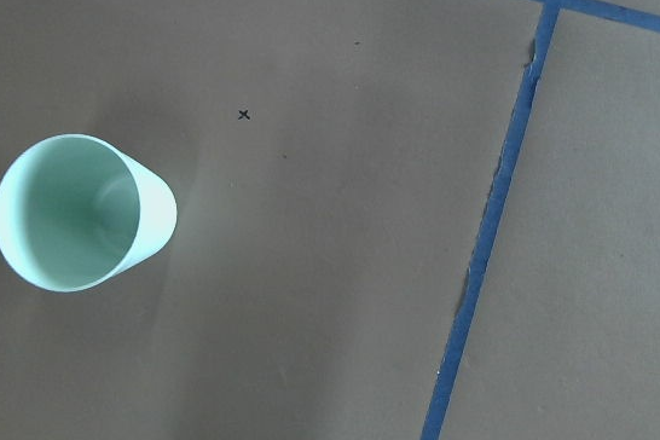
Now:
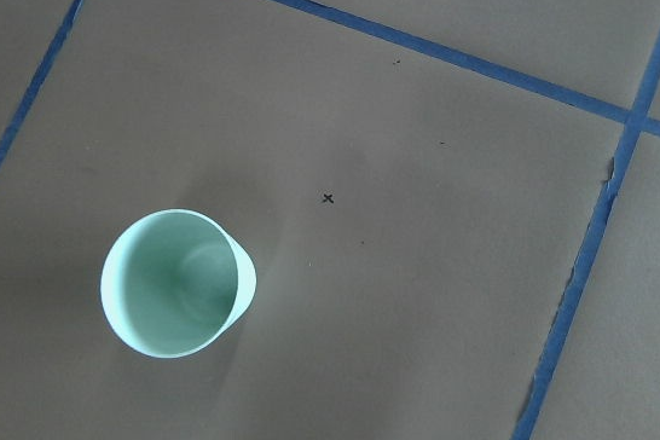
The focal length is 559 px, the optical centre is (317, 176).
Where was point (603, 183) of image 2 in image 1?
[525, 66]
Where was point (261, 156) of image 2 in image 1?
[168, 77]
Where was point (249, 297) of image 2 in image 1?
[171, 227]
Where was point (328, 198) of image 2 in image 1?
[244, 115]
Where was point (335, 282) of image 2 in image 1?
[260, 200]
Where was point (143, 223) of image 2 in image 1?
[31, 152]
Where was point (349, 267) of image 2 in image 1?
[273, 183]
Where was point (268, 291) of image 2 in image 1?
[191, 218]
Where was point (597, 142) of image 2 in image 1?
[516, 24]
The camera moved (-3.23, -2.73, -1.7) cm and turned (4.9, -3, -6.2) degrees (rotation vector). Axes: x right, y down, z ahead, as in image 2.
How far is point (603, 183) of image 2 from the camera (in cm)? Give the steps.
In image 1: (525, 66)
Lens distortion: small
Corrected for the turn = (525, 66) rotated by (-4.9, 3, 6.2) degrees = (565, 138)
Parallax in y = 138 - 183 = -45 px
Pixels from centre = 138 - 176 = -38 px
Depth = (focal length * move down - pixels from centre * move ahead) / parallax = (559 * (-2.73) - (-38) * (-1.7)) / (-45) = (-1526.07 - 64.6) / (-45) = -1590.67 / (-45) = 35.3 cm
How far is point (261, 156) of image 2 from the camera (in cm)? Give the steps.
In image 1: (168, 77)
Lens distortion: small
Corrected for the turn = (168, 77) rotated by (-4.9, 3, 6.2) degrees = (209, 113)
Parallax in x = 209 - 261 = -52 px
Pixels from centre = 209 - 317 = -108 px
Depth = (focal length * move right - pixels from centre * move ahead) / parallax = (559 * (-3.23) - (-108) * (-1.7)) / (-52) = (-1805.57 - 183.6) / (-52) = -1989.17 / (-52) = 38.3 cm
